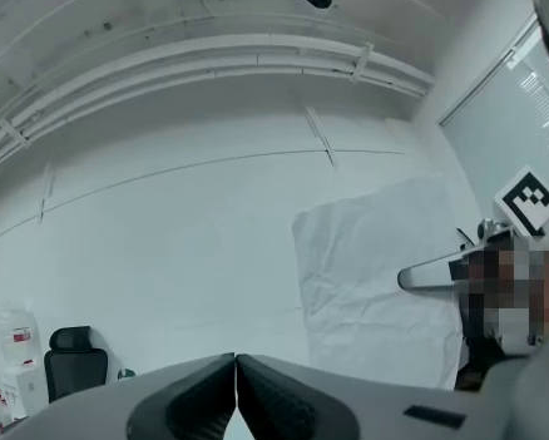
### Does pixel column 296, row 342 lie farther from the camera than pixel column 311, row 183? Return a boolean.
False

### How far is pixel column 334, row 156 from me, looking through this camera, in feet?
5.1

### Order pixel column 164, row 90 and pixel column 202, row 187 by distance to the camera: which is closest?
pixel column 202, row 187

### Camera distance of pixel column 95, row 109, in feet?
3.3

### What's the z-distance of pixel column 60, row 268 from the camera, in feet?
2.7

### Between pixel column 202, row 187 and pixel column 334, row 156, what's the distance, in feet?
3.4

